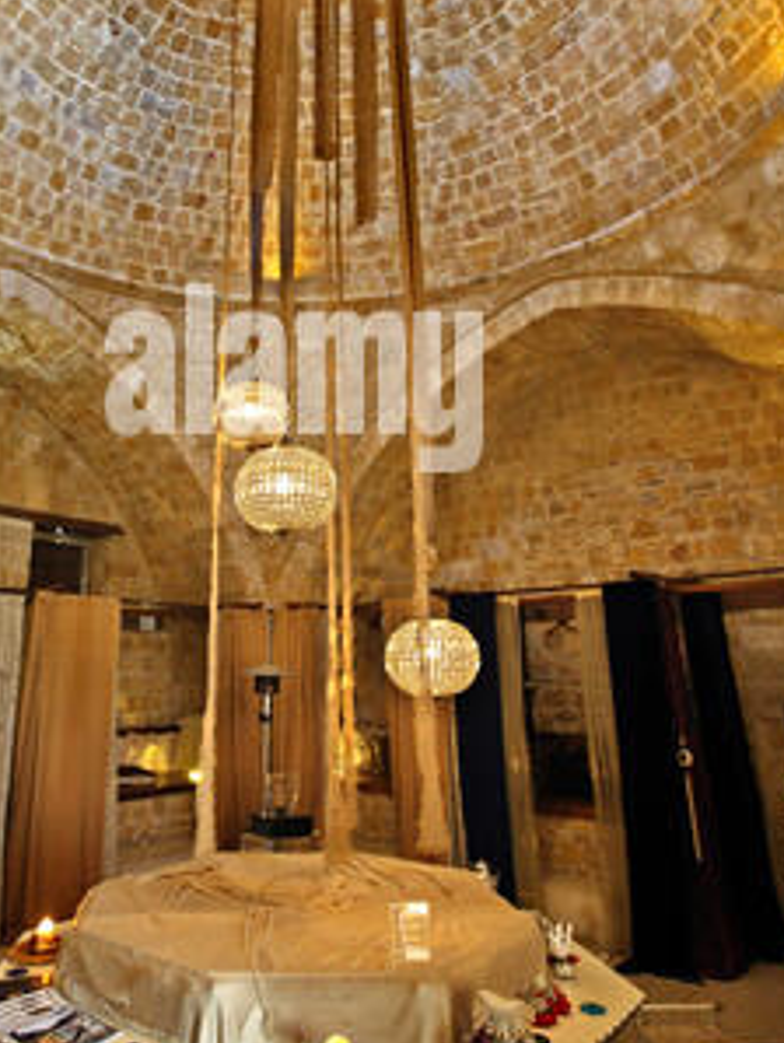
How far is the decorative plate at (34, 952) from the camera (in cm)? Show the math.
Opposite edges: (8, 950), (59, 950)
Actual size ≈ 25.7 cm
Apparent size = 59 - 8 = 51 px
Focal length ≈ 800 px
Distance from the camera = focal length × actual size / apparent size = 800 × 25.7 / 51 = 403.1 cm
